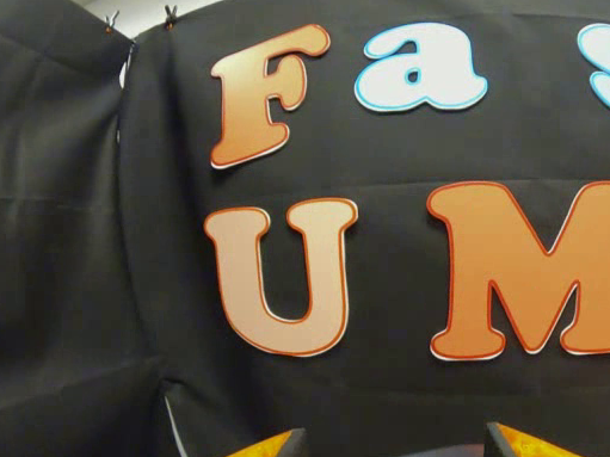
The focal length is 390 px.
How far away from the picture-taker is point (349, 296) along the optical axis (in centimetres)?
62.4

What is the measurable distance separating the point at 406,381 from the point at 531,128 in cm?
52.8

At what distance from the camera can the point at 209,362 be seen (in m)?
0.81

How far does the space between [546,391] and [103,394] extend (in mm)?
832

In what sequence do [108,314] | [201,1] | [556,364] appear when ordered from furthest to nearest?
[201,1] → [108,314] → [556,364]

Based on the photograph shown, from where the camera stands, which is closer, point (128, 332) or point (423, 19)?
point (423, 19)

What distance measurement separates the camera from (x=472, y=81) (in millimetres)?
575

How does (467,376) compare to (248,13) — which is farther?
(248,13)

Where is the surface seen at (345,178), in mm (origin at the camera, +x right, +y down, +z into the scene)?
(67, -97, 643)

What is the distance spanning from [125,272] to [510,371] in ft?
2.70

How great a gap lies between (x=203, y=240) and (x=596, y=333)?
0.77 metres

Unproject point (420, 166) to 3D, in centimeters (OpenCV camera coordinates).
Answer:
(18.3, -11.7, 59.2)

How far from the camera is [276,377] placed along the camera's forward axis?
69.7 centimetres

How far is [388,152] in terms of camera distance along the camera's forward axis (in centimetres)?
61.7

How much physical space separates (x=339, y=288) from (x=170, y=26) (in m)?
0.94

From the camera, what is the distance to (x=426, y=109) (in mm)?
600

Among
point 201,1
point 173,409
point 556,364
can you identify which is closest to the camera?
point 556,364

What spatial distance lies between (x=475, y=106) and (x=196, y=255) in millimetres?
649

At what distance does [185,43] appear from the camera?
0.87m

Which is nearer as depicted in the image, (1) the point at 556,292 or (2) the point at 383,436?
(1) the point at 556,292

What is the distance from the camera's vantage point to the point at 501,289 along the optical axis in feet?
1.69

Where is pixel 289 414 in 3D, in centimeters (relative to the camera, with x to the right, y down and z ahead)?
(-4.8, 41.7, 68.2)

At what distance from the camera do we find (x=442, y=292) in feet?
1.83
